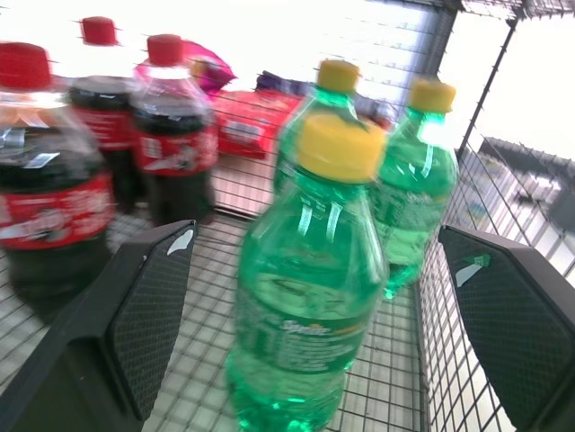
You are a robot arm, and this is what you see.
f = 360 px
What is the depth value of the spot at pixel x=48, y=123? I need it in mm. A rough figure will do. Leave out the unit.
180
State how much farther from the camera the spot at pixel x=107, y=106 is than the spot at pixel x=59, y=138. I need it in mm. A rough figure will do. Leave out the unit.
84
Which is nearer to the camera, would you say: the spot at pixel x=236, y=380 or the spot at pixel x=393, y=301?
spot at pixel x=236, y=380
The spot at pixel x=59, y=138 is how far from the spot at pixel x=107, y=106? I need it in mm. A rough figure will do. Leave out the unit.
96
